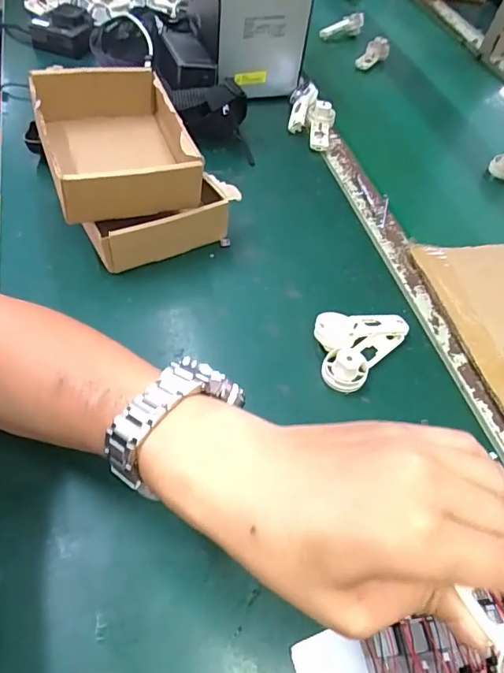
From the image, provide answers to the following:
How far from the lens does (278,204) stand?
58.7 centimetres

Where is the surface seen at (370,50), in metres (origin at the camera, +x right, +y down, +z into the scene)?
(0.216, -0.520, 0.875)

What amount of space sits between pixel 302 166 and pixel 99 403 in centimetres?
47.4

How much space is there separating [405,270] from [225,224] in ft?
0.671

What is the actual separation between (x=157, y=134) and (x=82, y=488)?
15.12 inches

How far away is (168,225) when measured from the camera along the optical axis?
461mm

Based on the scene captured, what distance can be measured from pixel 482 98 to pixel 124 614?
3.372 ft

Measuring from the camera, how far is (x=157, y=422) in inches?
9.49

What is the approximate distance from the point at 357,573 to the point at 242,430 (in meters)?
0.082

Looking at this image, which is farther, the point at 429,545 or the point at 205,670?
the point at 205,670

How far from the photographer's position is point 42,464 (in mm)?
365

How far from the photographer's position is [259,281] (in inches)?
19.47

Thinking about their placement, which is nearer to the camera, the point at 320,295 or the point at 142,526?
the point at 142,526

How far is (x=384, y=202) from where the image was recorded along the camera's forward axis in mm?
591

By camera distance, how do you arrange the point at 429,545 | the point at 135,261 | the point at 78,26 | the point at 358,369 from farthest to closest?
the point at 78,26 > the point at 135,261 > the point at 358,369 > the point at 429,545

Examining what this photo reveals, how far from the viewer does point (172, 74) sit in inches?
25.68

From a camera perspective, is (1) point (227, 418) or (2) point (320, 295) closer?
(1) point (227, 418)

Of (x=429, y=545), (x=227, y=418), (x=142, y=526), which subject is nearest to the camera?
(x=429, y=545)

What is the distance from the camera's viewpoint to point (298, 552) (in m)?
0.191

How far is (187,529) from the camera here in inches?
13.98

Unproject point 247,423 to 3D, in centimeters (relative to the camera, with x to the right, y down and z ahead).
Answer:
(-0.2, 4.3, 23.9)

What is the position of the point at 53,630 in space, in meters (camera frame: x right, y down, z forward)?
(-0.126, 0.188, 0.306)

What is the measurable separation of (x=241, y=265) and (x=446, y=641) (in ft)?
1.190
